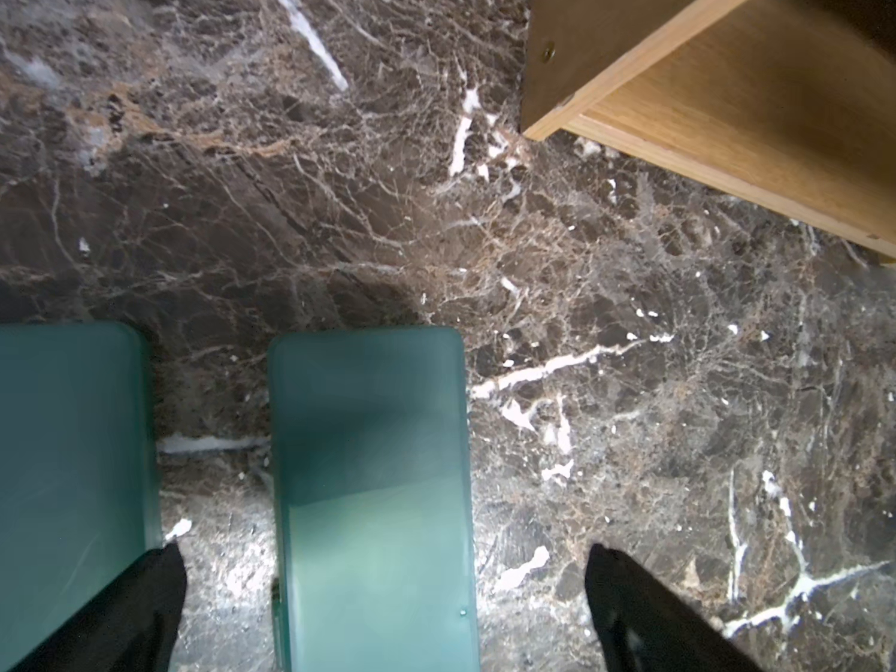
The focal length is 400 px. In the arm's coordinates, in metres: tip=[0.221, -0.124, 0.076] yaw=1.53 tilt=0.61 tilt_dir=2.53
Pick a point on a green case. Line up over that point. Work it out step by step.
Green case: pixel (376, 626)
Where the gripper would land: (352, 511)
Offset right in the image ~ 0.008 m
Offset up in the image ~ -0.036 m
Image right, in the arm's axes = (cos(yaw), sin(yaw)) = (cos(1.53), sin(1.53)) = (0.041, 0.999)
Image up, in the arm's axes = (-sin(yaw), cos(yaw)) = (-0.999, 0.041)
Move = offset right * image right + offset up * image up = 0.008 * (0.041, 0.999) + (-0.036) * (-0.999, 0.041) = (0.036, 0.007) m
Target = tip + move = (0.221, -0.124) + (0.036, 0.007) = (0.257, -0.117) m
Distance to move = sqrt(0.036**2 + 0.007**2) = 0.037 m
Already lined up (within 0.02 m)? 0.037 >= 0.02, so no
